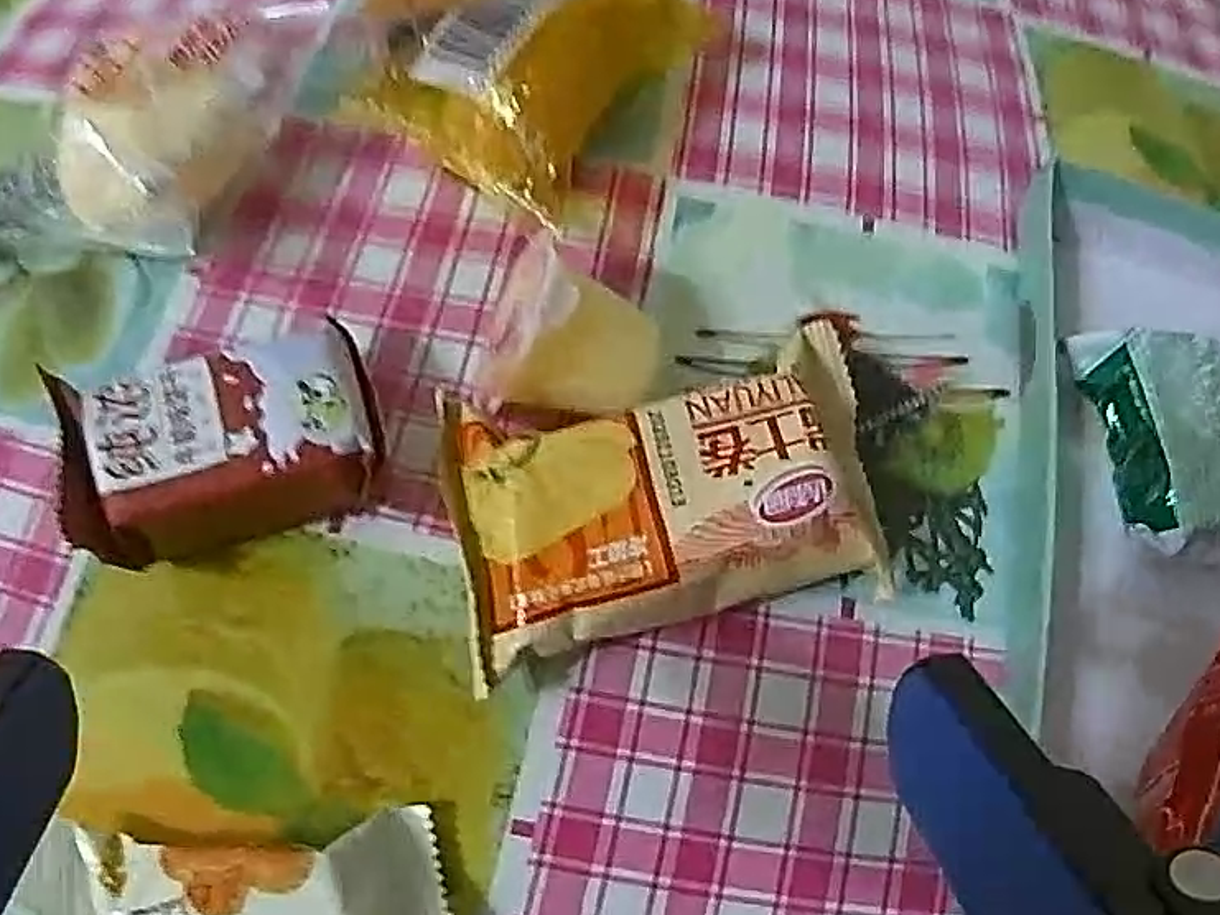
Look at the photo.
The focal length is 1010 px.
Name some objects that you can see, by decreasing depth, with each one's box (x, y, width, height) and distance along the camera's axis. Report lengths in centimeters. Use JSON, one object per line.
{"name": "white snack package", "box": [54, 2, 280, 255], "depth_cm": 25.1}
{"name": "brown snack package", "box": [48, 319, 337, 250], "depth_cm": 21.7}
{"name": "yellow snack package", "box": [443, 319, 448, 371], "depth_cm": 20.1}

